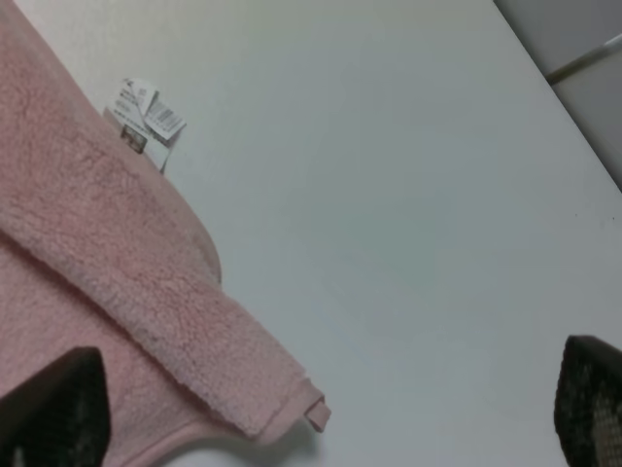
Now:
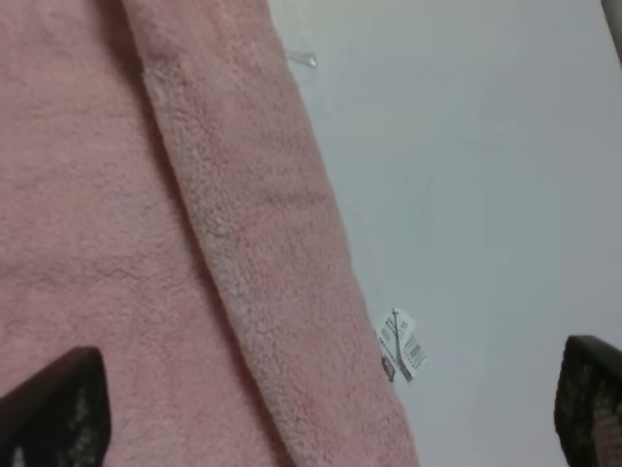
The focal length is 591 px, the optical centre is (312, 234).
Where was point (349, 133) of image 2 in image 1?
out of view
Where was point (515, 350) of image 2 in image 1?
[292, 92]
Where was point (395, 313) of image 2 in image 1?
[129, 83]
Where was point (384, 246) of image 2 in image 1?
[93, 16]
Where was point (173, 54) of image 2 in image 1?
out of view
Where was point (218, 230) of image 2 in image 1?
out of view
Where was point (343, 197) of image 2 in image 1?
out of view
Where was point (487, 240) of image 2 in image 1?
out of view
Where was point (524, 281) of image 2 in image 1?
[284, 20]
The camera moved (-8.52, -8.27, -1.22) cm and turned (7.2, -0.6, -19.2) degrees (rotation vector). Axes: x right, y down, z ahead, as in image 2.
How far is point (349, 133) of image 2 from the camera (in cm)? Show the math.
In image 1: out of view, so can't triangulate
Depth by eye ≈ 25.2 cm
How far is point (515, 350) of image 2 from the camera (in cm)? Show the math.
In image 1: (292, 92)
Lens distortion: small
Corrected for the turn = (292, 92) rotated by (-7.2, 0.6, 19.2) degrees = (333, 170)
Disparity in x = 333 − 515 = -182 px
Pixels from centre = 333 − 312 = 21 px
Depth = (focal length × move right − pixels from centre × move ahead) / disparity = (591 × (-8.52) − 21 × (-1.22)) / (-182) = (-5035.32 − (-25.62)) / (-182) = -5009.7 / (-182) = 27.5 cm
